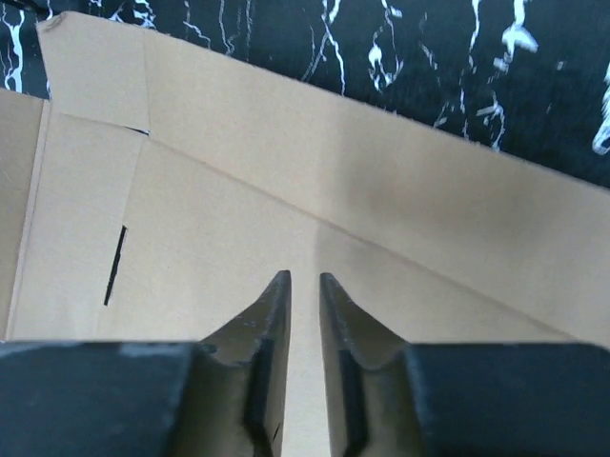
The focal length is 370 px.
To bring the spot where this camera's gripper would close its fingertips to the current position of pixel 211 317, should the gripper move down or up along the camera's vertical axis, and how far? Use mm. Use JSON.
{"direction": "down", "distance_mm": 31}

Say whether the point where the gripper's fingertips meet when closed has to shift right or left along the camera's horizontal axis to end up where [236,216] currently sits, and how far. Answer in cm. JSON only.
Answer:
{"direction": "left", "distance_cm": 3.8}

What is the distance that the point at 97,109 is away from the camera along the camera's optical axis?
0.217 meters

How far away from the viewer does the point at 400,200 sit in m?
0.164

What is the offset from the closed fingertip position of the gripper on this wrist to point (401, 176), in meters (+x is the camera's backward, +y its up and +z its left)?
(-0.011, 0.043, -0.042)

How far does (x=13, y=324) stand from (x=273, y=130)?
0.258 metres

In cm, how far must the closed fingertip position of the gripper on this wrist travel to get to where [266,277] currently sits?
5.6

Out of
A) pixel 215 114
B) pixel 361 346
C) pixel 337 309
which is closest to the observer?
pixel 361 346

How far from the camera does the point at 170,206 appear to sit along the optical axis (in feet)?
0.730

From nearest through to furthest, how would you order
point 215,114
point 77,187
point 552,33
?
point 552,33, point 215,114, point 77,187

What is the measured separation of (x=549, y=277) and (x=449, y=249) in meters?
0.040

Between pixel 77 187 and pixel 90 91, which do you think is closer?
pixel 90 91

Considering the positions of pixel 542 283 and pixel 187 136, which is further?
pixel 187 136

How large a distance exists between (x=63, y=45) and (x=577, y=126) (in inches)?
9.76

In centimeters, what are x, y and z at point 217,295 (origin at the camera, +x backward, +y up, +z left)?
(-21.5, -3.6, 5.2)

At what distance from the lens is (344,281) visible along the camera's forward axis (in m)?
0.185

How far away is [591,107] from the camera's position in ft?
0.457

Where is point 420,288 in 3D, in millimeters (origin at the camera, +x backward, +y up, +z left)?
(-170, -26, -51)

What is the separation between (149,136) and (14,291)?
157 mm

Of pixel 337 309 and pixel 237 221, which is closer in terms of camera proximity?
pixel 337 309

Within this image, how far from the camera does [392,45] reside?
0.541ft

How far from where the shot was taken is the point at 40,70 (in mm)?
256

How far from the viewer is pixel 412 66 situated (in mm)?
162

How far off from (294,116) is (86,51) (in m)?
0.121

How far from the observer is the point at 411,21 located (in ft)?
0.528

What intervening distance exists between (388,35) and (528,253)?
11.1cm

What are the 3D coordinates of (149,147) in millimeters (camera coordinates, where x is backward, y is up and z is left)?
(-224, 52, 96)
